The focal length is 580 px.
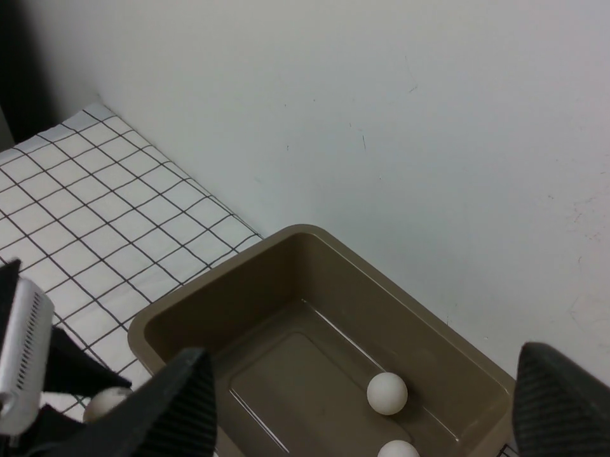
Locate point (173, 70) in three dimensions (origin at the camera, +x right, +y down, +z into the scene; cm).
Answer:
(-15.8, -19.2, 71.6)

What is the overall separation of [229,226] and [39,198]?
0.813 ft

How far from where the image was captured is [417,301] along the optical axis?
0.554 meters

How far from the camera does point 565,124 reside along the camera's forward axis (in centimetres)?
35.1

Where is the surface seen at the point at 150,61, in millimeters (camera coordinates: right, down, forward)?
(-193, -210, 751)

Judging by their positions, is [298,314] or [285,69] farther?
[298,314]

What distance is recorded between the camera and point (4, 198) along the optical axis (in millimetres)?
774

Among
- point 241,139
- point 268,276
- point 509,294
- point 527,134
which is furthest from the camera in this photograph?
point 241,139

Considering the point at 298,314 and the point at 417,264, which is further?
the point at 298,314

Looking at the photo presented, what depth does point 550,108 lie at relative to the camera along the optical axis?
35.4cm

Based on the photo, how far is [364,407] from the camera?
0.572 meters

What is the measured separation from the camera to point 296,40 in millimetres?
514

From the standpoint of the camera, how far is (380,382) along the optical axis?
0.556 metres

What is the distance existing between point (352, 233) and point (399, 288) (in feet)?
0.243

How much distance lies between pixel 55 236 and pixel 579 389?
0.726 m

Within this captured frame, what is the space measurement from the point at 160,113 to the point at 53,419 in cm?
53.1

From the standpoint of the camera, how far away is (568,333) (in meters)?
0.427

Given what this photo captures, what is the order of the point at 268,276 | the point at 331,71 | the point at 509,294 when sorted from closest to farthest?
the point at 509,294, the point at 331,71, the point at 268,276

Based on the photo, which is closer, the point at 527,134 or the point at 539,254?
the point at 527,134

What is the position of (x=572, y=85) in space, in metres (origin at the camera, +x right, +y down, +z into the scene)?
(0.159, -0.085, 0.336)

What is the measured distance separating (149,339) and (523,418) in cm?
46.1

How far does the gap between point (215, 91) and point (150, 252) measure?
0.690ft

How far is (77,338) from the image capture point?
24.57 inches
